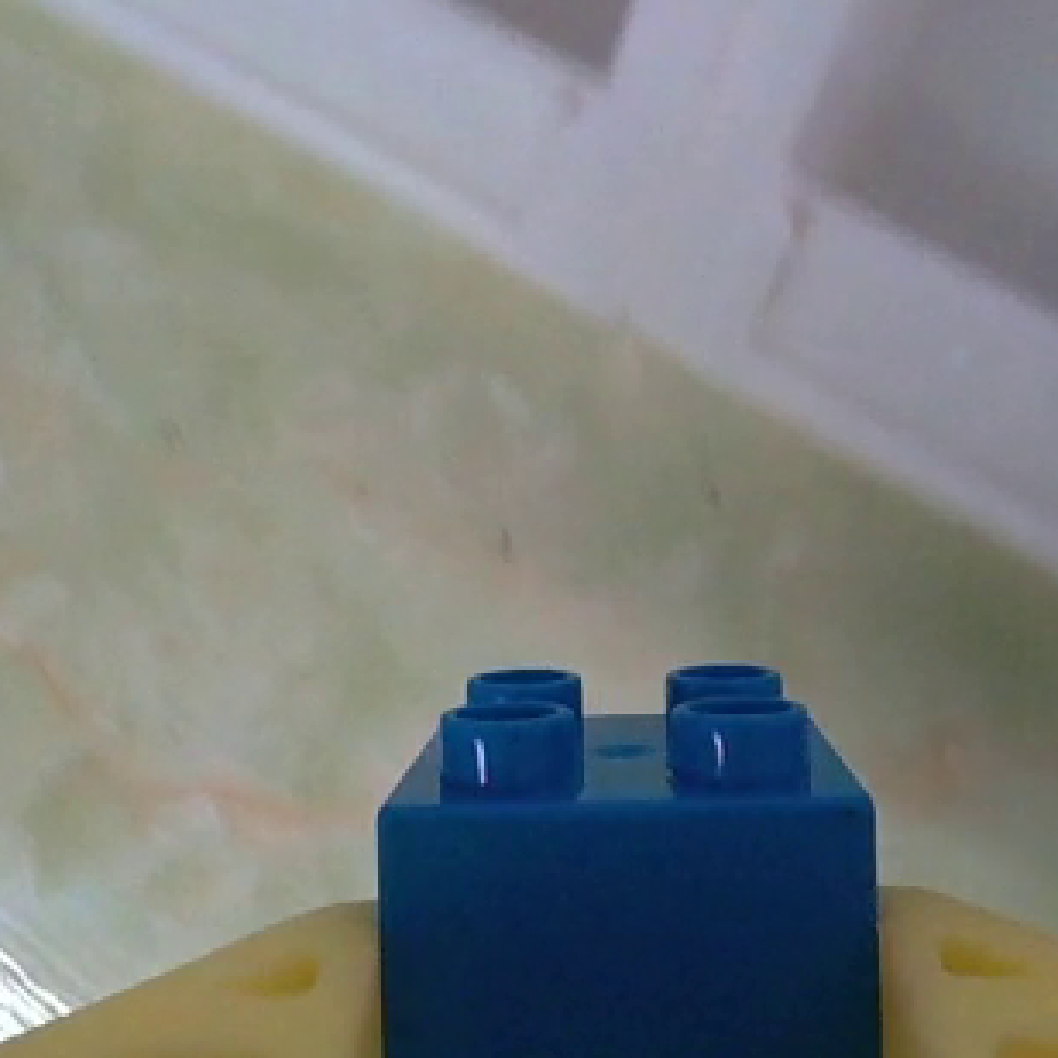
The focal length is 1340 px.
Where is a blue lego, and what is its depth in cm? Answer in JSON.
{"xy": [630, 901], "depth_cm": 8.1}
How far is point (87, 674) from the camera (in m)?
0.192
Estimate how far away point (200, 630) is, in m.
0.192
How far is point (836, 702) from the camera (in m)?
0.183
